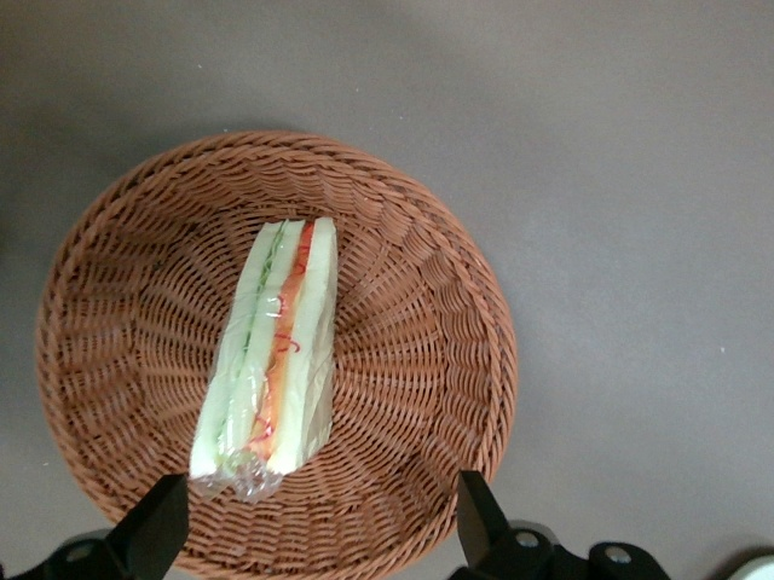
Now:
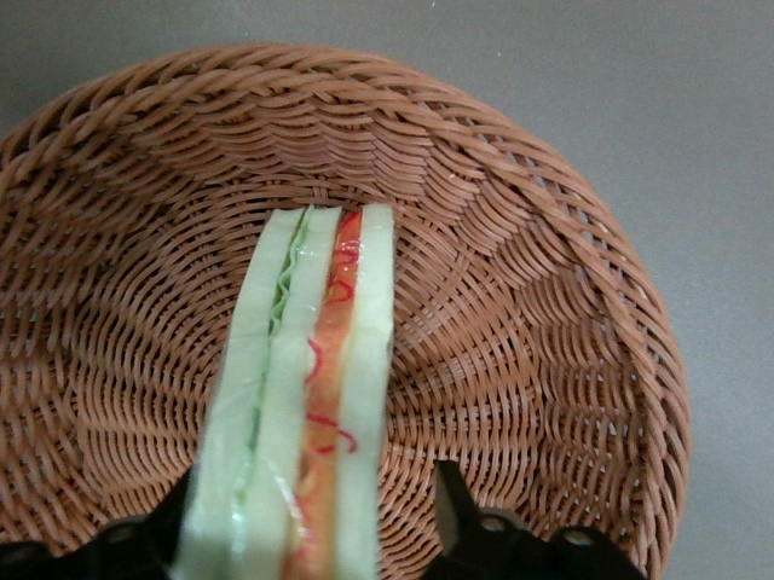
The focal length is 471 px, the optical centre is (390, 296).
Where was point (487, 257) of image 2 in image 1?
[400, 247]
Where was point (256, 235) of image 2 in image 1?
[253, 239]
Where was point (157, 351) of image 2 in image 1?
[192, 318]
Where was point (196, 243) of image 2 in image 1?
[215, 247]
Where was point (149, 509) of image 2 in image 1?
[190, 428]
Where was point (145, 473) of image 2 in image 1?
[187, 402]
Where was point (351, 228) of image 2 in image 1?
[308, 233]
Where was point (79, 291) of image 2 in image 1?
[141, 282]
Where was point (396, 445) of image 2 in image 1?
[348, 372]
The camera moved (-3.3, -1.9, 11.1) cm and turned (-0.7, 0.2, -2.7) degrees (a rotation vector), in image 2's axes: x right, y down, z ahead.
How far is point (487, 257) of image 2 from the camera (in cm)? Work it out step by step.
In image 1: (400, 247)
Lens distortion: small
Corrected for the turn = (400, 247) rotated by (0.7, -0.2, 2.7) degrees = (401, 242)
Disparity in x = 401 - 487 = -86 px
Pixels from centre = 401 - 390 = 11 px
Depth = (focal length * move right - pixels from centre * move ahead) / disparity = (471 * (-3.3) - 11 * 11.1) / (-86) = (-1554.3 - 122.1) / (-86) = -1676.4 / (-86) = 19.5 cm
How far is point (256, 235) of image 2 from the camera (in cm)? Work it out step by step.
In image 1: (253, 239)
Lens distortion: small
Corrected for the turn = (253, 239) rotated by (0.7, -0.2, 2.7) degrees = (254, 227)
Disparity in y = 227 - 235 = -8 px, too small to triangulate
Depth by eye: about 19.6 cm
